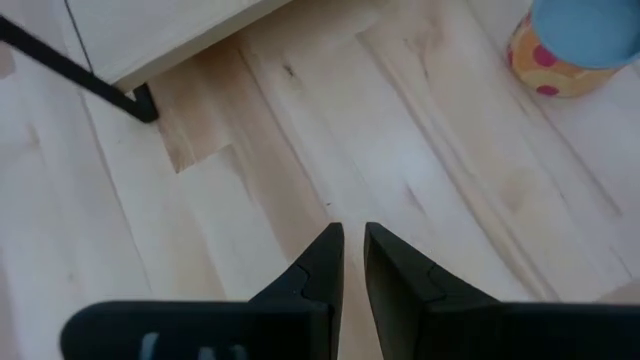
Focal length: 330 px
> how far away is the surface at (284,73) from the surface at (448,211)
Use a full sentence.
The Euclidean distance from the surface at (448,211) to the surface at (284,73) measures 143 mm.
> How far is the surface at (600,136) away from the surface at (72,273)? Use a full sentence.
The real-world distance between the surface at (600,136) and the surface at (72,273) is approximately 347 mm.
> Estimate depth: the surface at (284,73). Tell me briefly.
The surface at (284,73) sits 227 mm from the camera.
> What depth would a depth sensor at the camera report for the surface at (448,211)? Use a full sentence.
The surface at (448,211) has a depth from the camera of 194 mm.
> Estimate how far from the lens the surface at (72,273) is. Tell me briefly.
The surface at (72,273) sits 215 mm from the camera.
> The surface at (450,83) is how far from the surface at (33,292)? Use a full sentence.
The direct distance between the surface at (33,292) and the surface at (450,83) works out to 310 mm.
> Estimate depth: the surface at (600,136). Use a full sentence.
In camera coordinates, the surface at (600,136) has a depth of 192 mm.
